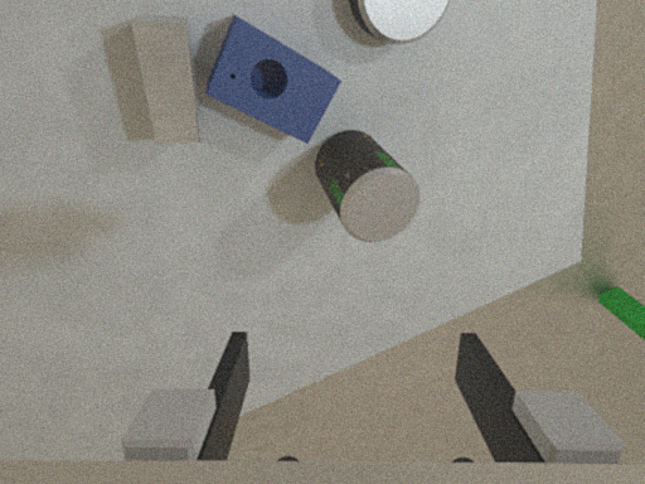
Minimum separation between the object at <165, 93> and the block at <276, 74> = 8 millimeters
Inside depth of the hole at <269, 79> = 35 millimeters
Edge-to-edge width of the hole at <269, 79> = 31 millimeters
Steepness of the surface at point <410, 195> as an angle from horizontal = 2°
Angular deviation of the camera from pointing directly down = 36°
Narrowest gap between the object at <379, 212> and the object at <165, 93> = 118 millimeters
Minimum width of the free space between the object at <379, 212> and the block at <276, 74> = 28 millimeters
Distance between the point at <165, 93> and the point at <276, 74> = 103 millimeters
